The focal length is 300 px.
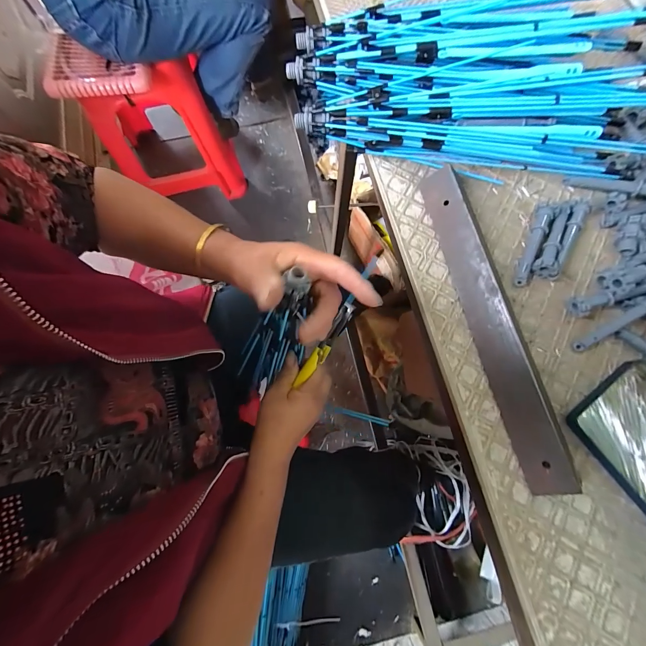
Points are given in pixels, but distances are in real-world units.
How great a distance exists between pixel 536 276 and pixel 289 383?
0.931ft

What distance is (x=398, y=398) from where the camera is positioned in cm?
94.2

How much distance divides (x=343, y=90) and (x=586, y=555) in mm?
497

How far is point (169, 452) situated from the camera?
0.23 meters

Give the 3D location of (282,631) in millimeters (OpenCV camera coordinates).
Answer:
(-109, 826, 815)

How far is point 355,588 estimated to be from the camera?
0.92m

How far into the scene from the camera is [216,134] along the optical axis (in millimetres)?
1079

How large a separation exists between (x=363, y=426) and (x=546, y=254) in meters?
0.82

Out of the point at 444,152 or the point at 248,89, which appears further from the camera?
the point at 248,89

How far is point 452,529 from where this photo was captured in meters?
0.86

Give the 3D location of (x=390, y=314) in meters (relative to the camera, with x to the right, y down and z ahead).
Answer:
(0.254, -0.030, 1.149)

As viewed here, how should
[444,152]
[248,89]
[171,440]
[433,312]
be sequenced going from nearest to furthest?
1. [171,440]
2. [433,312]
3. [444,152]
4. [248,89]

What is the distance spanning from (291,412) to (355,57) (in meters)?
0.38

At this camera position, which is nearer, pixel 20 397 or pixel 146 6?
pixel 20 397

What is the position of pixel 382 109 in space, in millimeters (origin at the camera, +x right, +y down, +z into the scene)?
(60, -213, 304)

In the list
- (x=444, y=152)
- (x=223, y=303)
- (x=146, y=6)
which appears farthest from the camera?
(x=146, y=6)

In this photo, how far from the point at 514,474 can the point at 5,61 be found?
70.65 inches

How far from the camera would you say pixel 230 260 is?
26.6cm

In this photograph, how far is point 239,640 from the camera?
26.8cm

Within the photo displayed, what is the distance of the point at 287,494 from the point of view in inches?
18.33

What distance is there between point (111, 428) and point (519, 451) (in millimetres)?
324

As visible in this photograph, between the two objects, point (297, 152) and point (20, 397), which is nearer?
point (20, 397)

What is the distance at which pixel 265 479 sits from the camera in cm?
29.6
